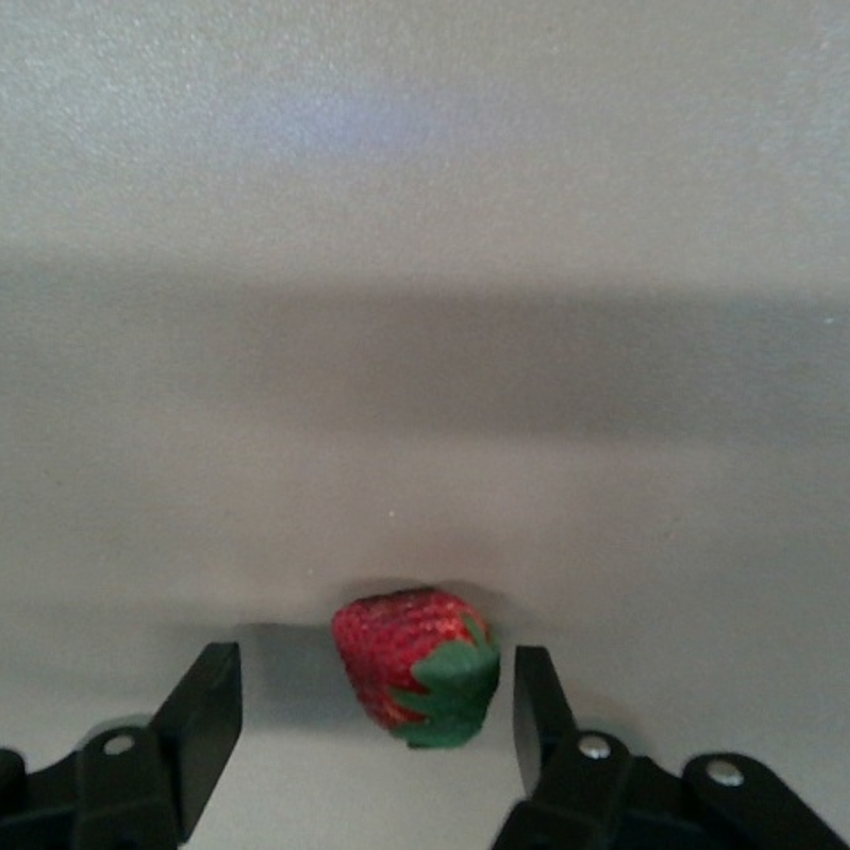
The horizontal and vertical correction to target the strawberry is 0.8 cm right and 1.6 cm up.
